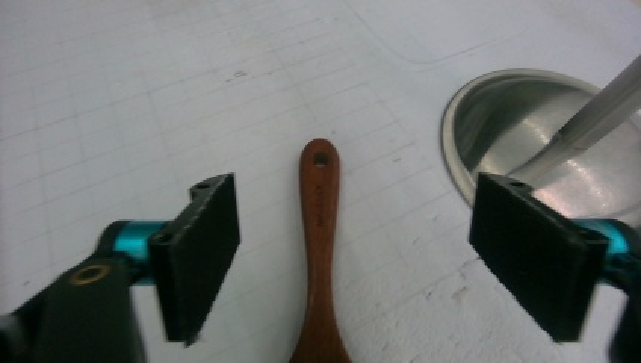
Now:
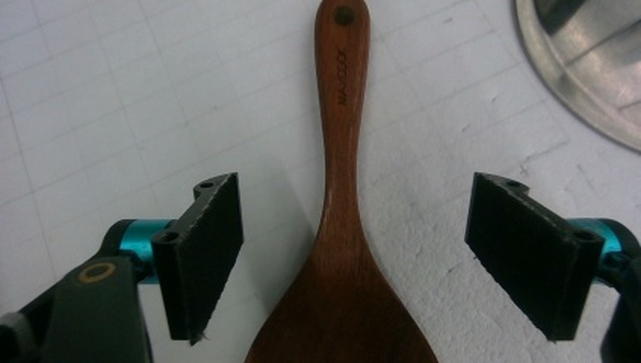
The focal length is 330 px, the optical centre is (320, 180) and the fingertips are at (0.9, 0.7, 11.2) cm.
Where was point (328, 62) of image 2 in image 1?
[309, 194]
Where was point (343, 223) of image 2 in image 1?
[322, 320]
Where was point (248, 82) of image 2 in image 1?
[247, 206]
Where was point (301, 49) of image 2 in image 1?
[288, 181]
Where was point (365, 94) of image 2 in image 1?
[337, 216]
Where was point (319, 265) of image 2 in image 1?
[304, 358]
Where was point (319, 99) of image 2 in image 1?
[303, 219]
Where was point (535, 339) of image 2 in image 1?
out of view
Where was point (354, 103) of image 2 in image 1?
[329, 224]
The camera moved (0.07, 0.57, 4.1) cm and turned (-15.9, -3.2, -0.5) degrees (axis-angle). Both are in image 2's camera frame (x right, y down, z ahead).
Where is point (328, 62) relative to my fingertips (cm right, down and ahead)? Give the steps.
Same point in image 1: (309, 194)
Lens distortion: small
Corrected for the turn = (309, 194) rotated by (15.9, 3.2, 0.5) degrees = (328, 101)
Disparity in y = 101 − 62 = 39 px
Pixels from centre = 101 − 180 = -79 px
Depth = (focal length × move down − pixels from centre × move ahead) ÷ disparity = (330 × 0.57 − (-79) × 4.1) ÷ 39 = (188.1 − (-323.9)) ÷ 39 = 512 ÷ 39 = 13.1 cm
Right of the camera = (x − centre x) × depth ÷ focal length = (328 − 320) × 13.1 ÷ 330 = 0.3 cm
Down from the camera = (y − centre y) × depth ÷ focal length = (62 − 180) × 13.1 ÷ 330 = -4.7 cm
Offset = (right, down, depth) − fingertips = (0.3, -4.7, 13.1) − (0.9, 0.7, 11.2) = (-0.6, -5.4, 1.9) cm
If I closed now, would that point be between the fingertips? no
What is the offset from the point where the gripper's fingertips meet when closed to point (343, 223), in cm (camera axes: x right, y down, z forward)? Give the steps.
Same point in image 1: (322, 320)
Lens distortion: small
Corrected for the turn = (322, 320) rotated by (15.9, 3.2, 0.5) degrees = (339, 221)
Disparity in x = 339 − 343 = -4 px, too small to triangulate
Depth by eye ≈ 12.2 cm
Right of the camera = (x − centre x) × depth ÷ focal length = (343 − 320) × 12.2 ÷ 330 = 0.9 cm
Down from the camera = (y − centre y) × depth ÷ focal length = (223 − 180) × 12.2 ÷ 330 = 1.6 cm
Offset = (right, down, depth) − fingertips = (0.9, 1.6, 12.2) − (0.9, 0.7, 11.2) = (0.0, 0.9, 1.0) cm
If I closed now, would that point be between the fingertips? maybe
